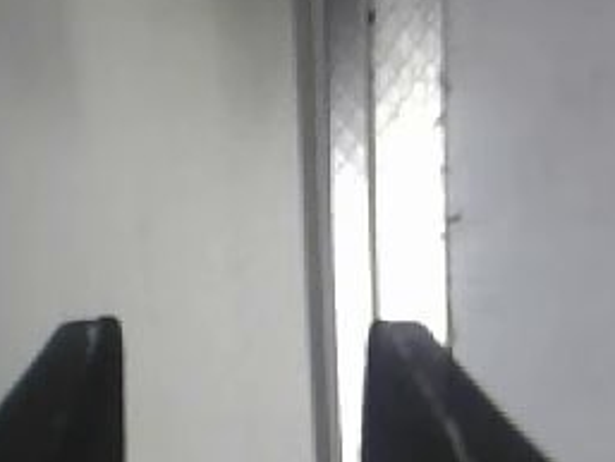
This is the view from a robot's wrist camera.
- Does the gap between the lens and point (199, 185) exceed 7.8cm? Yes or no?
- yes
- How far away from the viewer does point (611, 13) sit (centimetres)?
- Maybe 15.9cm.
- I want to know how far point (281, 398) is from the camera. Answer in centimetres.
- Around 17.8cm.
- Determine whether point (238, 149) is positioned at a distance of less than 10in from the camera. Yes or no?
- yes
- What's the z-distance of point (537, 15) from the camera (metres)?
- Point (537, 15) sits about 0.159m away.
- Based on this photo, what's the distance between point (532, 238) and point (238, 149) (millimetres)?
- About 44mm, straight-line.
